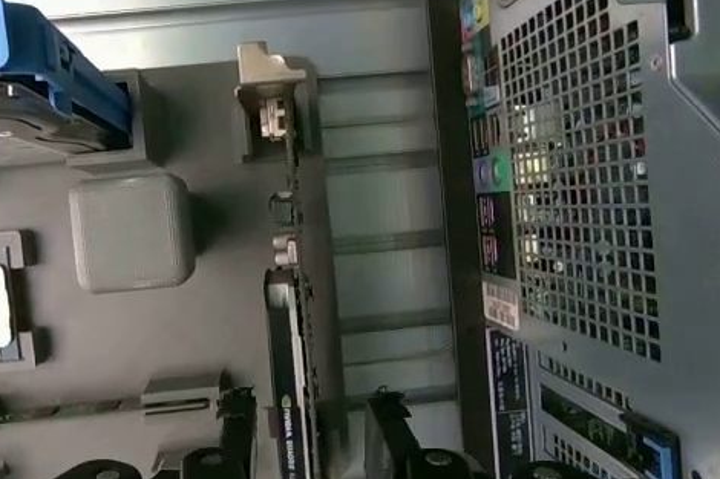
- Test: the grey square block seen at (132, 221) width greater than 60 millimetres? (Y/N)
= N.
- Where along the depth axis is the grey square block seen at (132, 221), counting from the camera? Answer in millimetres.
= 150
